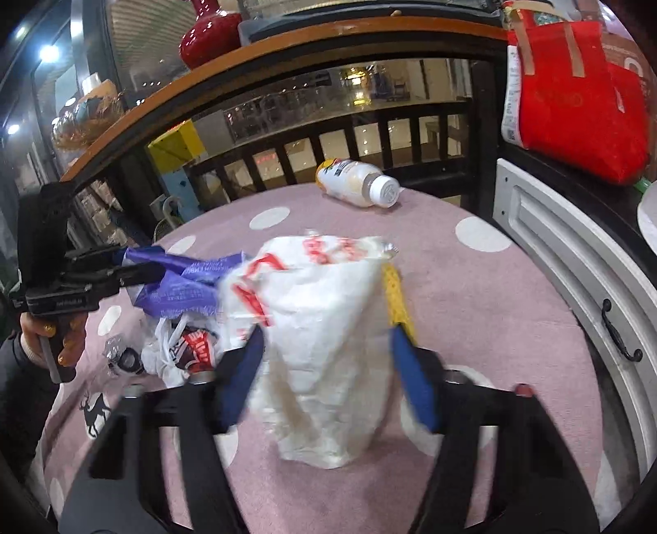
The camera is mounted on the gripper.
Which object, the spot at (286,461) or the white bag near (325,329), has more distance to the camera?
spot at (286,461)
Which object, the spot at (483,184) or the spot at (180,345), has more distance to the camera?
spot at (483,184)
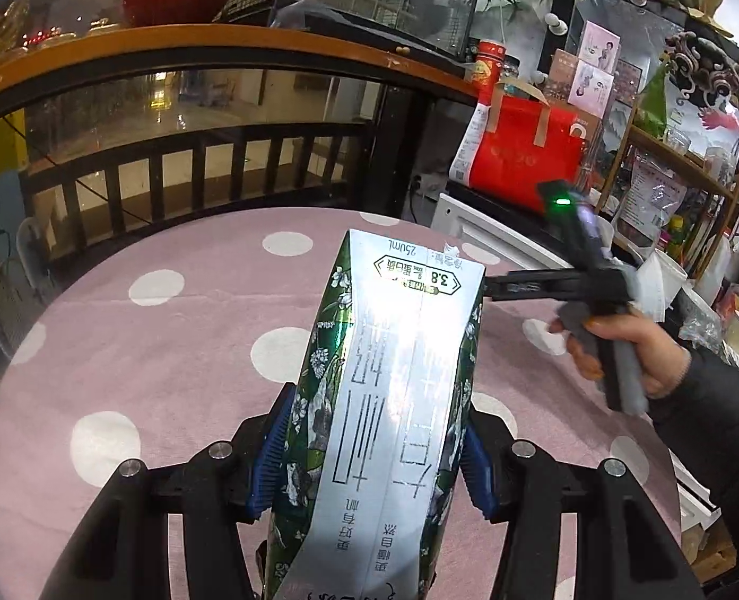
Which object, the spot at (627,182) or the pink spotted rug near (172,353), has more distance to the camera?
spot at (627,182)
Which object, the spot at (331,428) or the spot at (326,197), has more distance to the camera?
spot at (326,197)
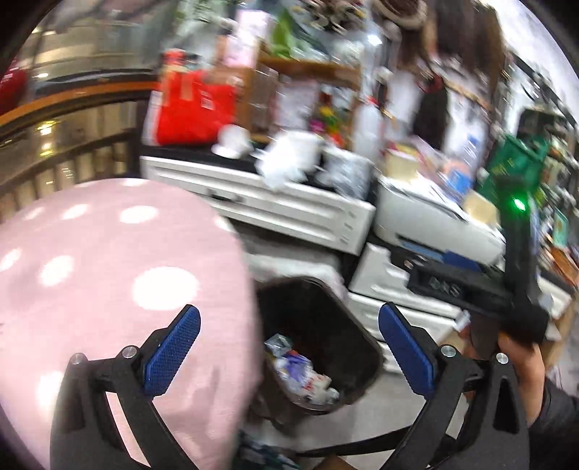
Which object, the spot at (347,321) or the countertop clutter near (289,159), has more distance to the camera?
countertop clutter near (289,159)
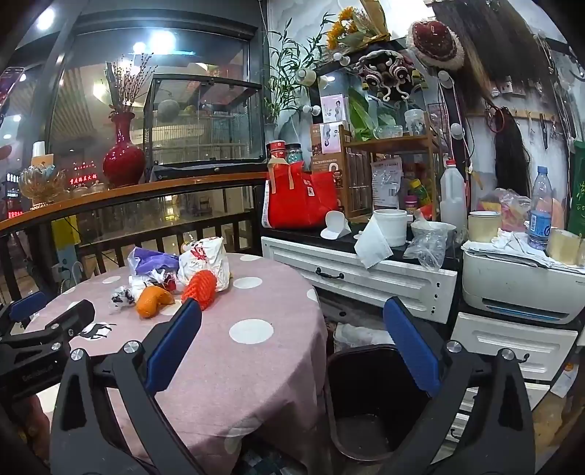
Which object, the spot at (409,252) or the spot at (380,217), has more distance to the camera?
spot at (380,217)
